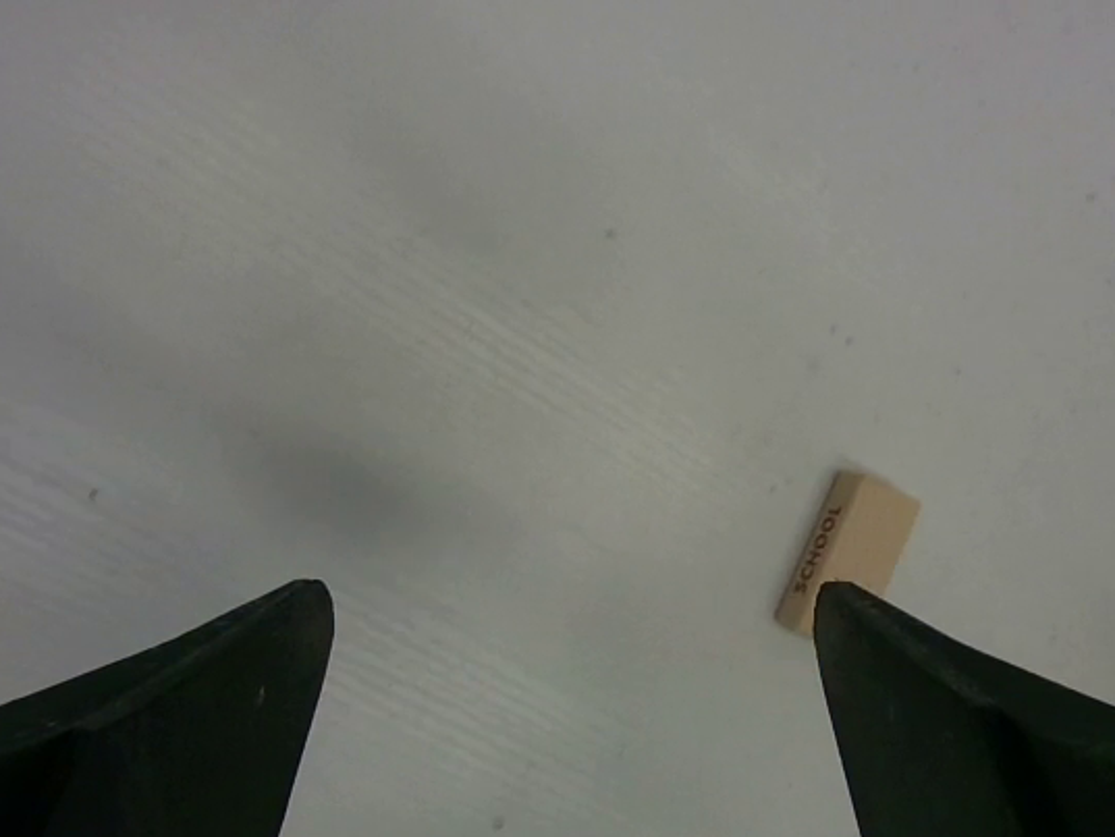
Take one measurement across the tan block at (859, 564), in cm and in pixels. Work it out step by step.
Real span ≈ 3.3 cm
Endpoints: (808, 542), (892, 578)
Apparent span = √((892 - 808)² + (578 - 542)²) = 91 px
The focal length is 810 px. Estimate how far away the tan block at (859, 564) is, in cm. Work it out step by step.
Depth = focal length × real span / apparent span = 810 × 3.3 / 91 = 29.4 cm
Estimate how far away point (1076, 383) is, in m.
0.326
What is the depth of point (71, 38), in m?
0.188
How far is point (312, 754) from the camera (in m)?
0.234
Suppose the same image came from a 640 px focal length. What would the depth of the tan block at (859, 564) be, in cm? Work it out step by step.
Depth = focal length × real span / apparent span = 640 × 3.3 / 91 = 23.2 cm
